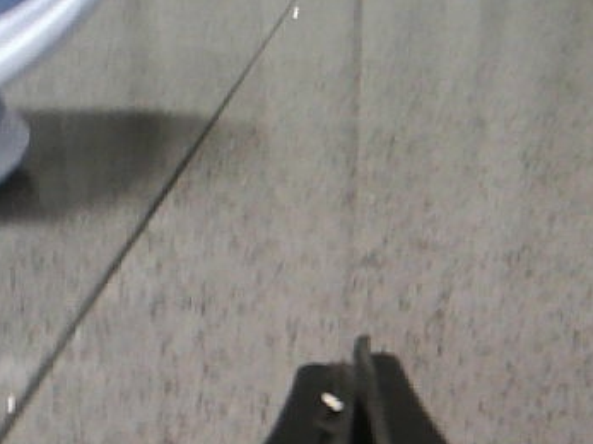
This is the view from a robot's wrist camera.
**If I'm looking through this camera, how far away is the spot at pixel <142, 180>?**
The depth is 339 mm.

**Which lies at a shorter distance from the camera: the spot at pixel <11, 144> or the spot at pixel <205, 379>?**
The spot at pixel <205, 379>, I think.

**What's the camera's distance to the spot at pixel <248, 342>?**
Roughly 250 mm from the viewpoint.

**Could you estimate how far the spot at pixel <489, 438> is from the camera?**
215 mm from the camera.

**Let me know the depth of the spot at pixel <180, 374>.**
Close to 238 mm.

**please estimate depth for the spot at pixel <552, 422>**
It's 219 mm away.

**Measure the spot at pixel <248, 342> to the spot at pixel <489, 438>, straight line.**
About 75 mm, straight-line.

